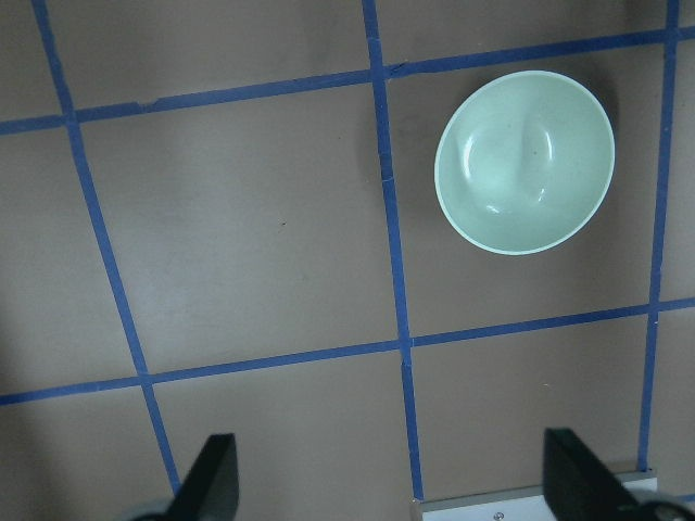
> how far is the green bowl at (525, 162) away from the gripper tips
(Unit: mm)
Something like 326 mm.
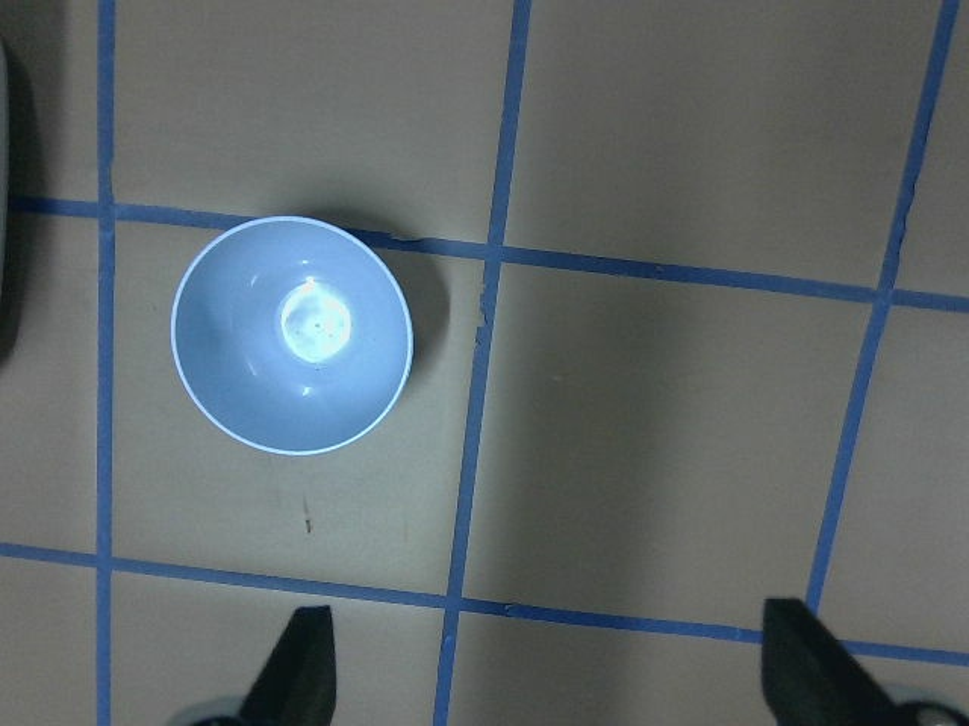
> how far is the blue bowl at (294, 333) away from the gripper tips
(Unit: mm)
Something like 317 mm.
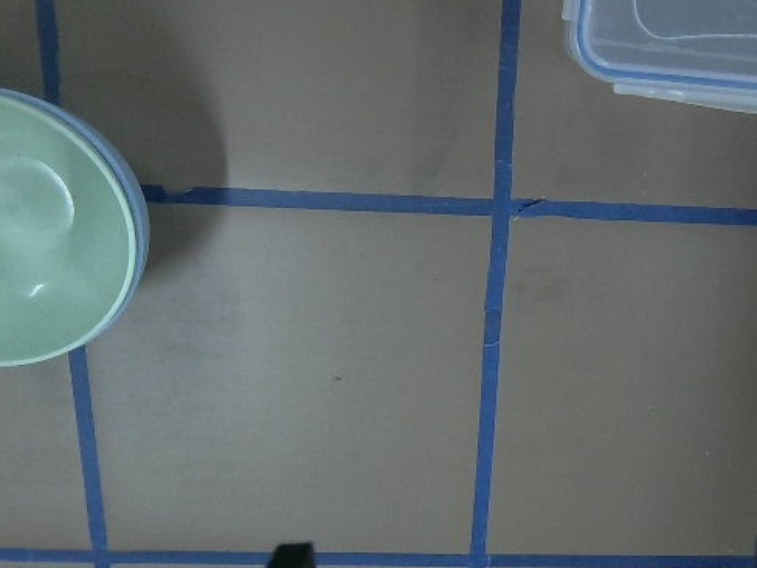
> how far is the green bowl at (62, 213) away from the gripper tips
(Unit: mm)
Something like 354 mm.
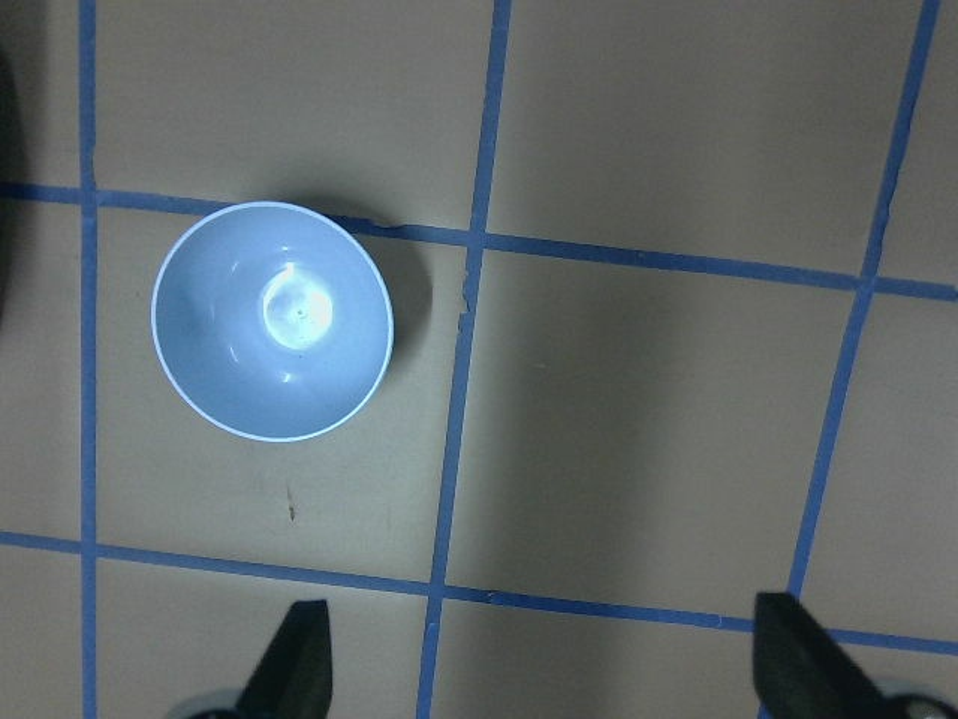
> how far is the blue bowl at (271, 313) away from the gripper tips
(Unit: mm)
Something like 319 mm.
